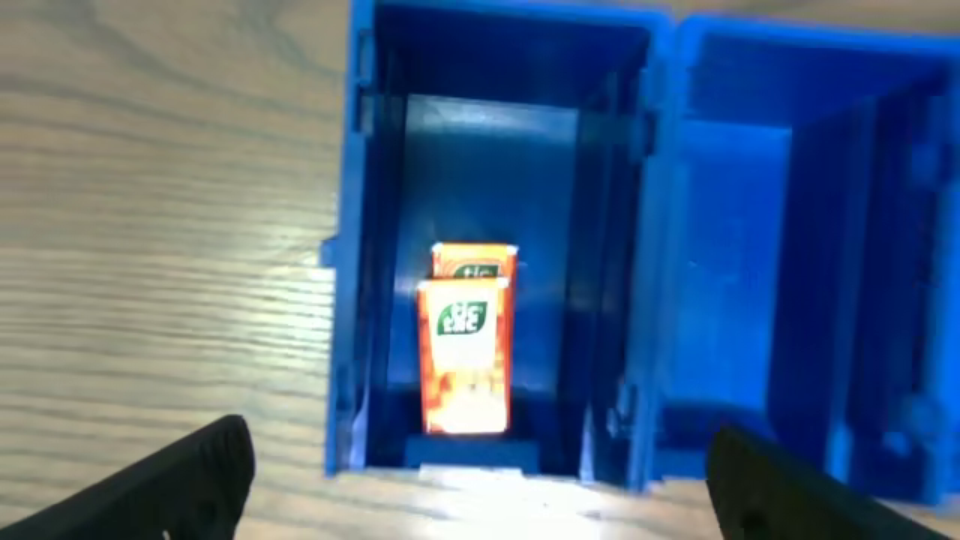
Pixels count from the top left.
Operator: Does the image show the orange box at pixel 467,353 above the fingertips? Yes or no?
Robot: Yes.
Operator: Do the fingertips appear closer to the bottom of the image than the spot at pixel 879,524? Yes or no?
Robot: No.
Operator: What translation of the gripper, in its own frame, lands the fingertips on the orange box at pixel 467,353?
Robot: 0.7cm left, 4.2cm down and 9.0cm forward.
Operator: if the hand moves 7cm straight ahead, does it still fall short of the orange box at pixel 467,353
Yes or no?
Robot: Yes.
